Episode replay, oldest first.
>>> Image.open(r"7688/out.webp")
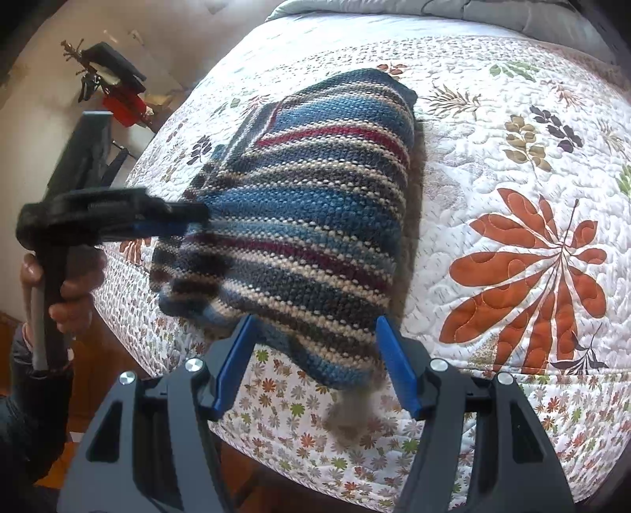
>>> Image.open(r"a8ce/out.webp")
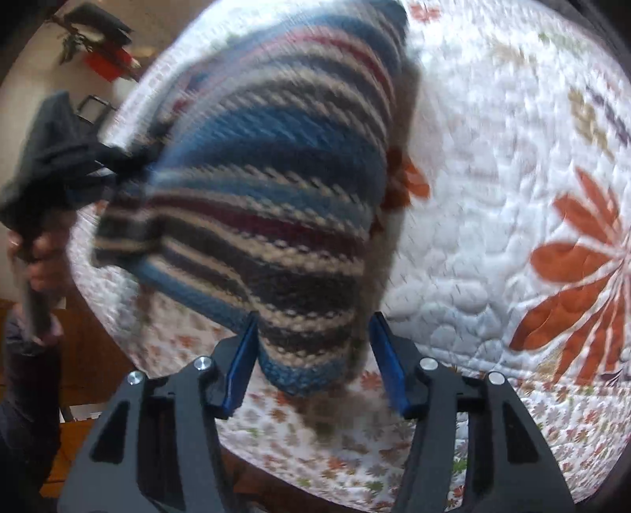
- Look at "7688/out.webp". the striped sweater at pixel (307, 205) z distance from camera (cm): 15.0
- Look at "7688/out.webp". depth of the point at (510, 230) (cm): 15.1
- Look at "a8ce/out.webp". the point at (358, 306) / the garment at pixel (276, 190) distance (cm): 8.8
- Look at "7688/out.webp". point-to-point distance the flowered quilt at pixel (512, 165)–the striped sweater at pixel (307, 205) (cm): 20.3
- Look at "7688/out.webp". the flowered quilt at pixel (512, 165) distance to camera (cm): 16.4
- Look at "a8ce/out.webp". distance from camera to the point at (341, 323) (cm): 10.0
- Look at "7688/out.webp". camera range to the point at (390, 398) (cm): 15.4
